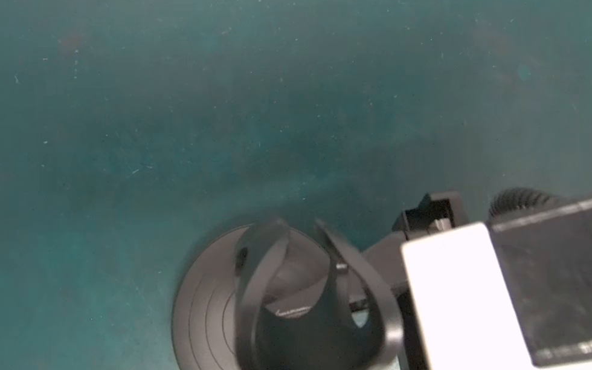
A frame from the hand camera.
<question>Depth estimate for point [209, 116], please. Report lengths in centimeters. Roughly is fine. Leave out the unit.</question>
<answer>28</answer>
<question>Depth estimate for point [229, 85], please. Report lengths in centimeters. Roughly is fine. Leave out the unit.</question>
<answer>29</answer>
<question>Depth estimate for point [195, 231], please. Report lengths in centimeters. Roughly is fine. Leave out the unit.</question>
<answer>27</answer>
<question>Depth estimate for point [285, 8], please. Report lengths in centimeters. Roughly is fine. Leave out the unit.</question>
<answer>30</answer>
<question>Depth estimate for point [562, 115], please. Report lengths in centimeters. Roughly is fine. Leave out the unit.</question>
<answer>32</answer>
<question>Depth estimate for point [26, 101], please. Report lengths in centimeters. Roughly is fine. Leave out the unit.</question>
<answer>27</answer>
